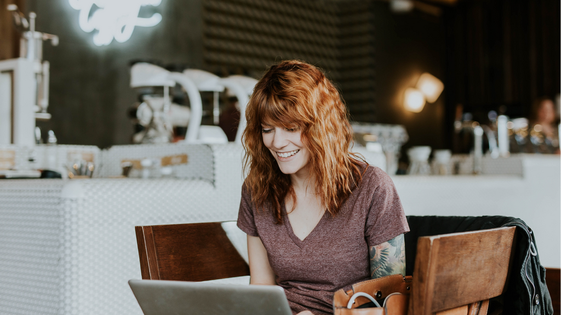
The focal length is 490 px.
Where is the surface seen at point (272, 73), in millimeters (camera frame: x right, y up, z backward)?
(-21, 205, -1189)

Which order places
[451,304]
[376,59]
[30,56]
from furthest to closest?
[376,59]
[30,56]
[451,304]

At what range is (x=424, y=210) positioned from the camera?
91.7 inches

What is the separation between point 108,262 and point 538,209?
8.46 feet

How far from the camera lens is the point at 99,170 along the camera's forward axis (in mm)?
2053

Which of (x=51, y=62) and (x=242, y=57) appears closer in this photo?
(x=51, y=62)

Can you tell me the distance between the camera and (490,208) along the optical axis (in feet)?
8.74

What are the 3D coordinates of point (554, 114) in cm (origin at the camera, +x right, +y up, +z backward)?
(286, 45, -514)

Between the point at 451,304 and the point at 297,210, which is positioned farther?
the point at 297,210

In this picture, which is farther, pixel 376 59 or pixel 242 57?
pixel 376 59

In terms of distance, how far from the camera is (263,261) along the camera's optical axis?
4.22 ft

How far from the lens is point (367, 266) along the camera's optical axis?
1.18 meters

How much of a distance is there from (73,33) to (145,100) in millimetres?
2145

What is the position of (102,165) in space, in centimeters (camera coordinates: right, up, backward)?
(-79, -4, -217)

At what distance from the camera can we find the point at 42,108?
2.39 m

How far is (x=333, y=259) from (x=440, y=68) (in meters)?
7.39

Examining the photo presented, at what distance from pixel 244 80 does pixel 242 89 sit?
3.0 inches

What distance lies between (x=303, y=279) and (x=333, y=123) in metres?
0.39

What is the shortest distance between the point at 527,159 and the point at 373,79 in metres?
4.15

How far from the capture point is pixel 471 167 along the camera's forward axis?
3.25 metres

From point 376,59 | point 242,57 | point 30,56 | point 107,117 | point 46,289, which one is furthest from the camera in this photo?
point 376,59

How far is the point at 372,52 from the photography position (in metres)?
6.87

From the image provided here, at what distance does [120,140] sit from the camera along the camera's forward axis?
4012 millimetres
